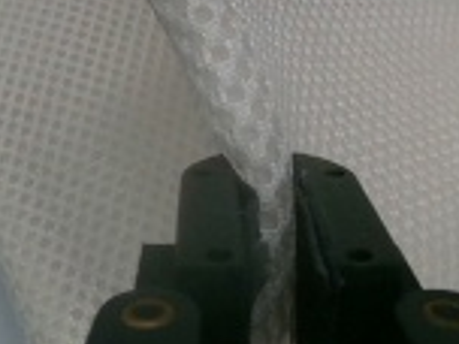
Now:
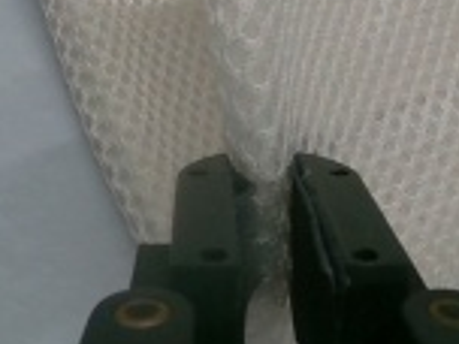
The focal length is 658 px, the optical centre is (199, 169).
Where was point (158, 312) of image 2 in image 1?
on the gripper
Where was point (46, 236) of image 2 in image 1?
out of view
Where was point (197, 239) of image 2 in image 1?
on the gripper
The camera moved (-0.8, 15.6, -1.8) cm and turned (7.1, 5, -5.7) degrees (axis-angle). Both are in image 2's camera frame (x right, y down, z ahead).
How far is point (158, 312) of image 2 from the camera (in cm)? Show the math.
Match in image 1: it moves with the camera, so can't triangulate
Depth ≈ 7.1 cm
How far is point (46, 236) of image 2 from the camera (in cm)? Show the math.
Match in image 1: out of view, so can't triangulate
Depth ≈ 14.0 cm
